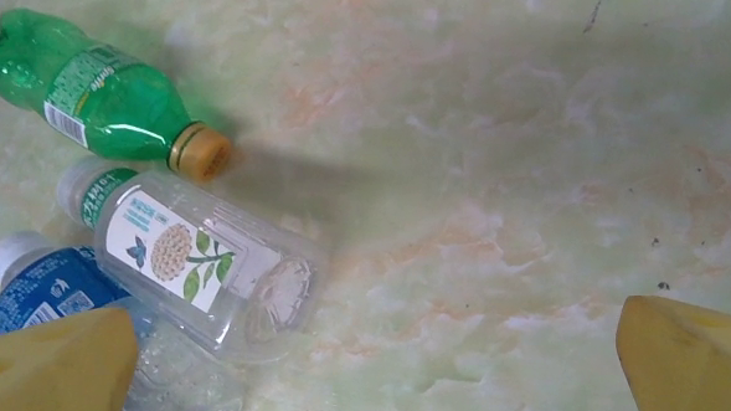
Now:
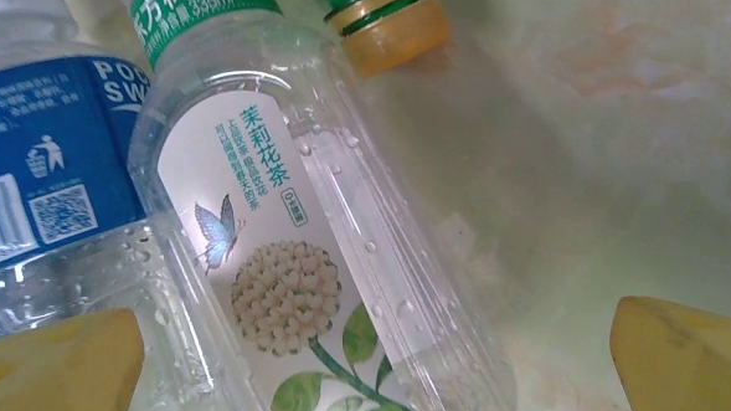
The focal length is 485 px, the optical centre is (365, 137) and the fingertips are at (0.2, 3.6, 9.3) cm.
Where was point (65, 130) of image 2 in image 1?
[65, 274]
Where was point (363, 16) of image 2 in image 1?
[177, 152]
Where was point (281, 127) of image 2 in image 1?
[147, 197]
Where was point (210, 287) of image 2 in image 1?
[144, 274]
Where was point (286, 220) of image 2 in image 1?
[160, 225]
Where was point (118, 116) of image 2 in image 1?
[90, 262]
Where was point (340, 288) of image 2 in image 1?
[189, 231]
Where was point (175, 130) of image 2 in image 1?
[108, 229]
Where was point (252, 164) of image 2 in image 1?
[141, 217]
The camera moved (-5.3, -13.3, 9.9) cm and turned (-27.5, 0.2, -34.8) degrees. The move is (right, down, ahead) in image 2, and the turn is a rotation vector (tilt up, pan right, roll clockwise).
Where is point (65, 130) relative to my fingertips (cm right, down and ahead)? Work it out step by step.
In image 1: (65, 274)
Lens distortion: small
With the camera's turn undone = (65, 274) rotated by (27.5, -0.2, 34.8) degrees = (87, -163)
Disparity in y = -163 - 130 = -293 px
Pixels from centre = -163 - 137 = -300 px
Depth = (focal length * move down - pixels from centre * move ahead) / disparity = (485 * (-13.3) - (-300) * 9.9) / (-293) = (-6450.5 - (-2970)) / (-293) = -3480.5 / (-293) = 11.9 cm
Right of the camera = (x - centre x) * depth / focal length = (65 - 365) * 11.9 / 485 = -7.4 cm
Down from the camera = (y - centre y) * depth / focal length = (130 - 137) * 11.9 / 485 = -0.2 cm
Offset = (right, down, depth) - fingertips = (-7.4, -0.2, 11.9) - (0.2, 3.6, 9.3) = (-7.6, -3.8, 2.6) cm
Between the fingers? no
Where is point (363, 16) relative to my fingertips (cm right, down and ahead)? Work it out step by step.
In image 1: (177, 152)
Lens distortion: small
With the camera's turn undone = (177, 152) rotated by (27.5, -0.2, 34.8) degrees = (250, -220)
Disparity in y = -220 - 16 = -236 px
Pixels from centre = -220 - 137 = -357 px
Depth = (focal length * move down - pixels from centre * move ahead) / disparity = (485 * (-13.3) - (-357) * 9.9) / (-236) = (-6450.5 - (-3534.3)) / (-236) = -2916.2 / (-236) = 12.4 cm
Right of the camera = (x - centre x) * depth / focal length = (363 - 365) * 12.4 / 485 = -0.1 cm
Down from the camera = (y - centre y) * depth / focal length = (16 - 137) * 12.4 / 485 = -3.1 cm
Offset = (right, down, depth) - fingertips = (-0.1, -3.1, 12.4) - (0.2, 3.6, 9.3) = (-0.3, -6.7, 3.1) cm
Between the fingers? no
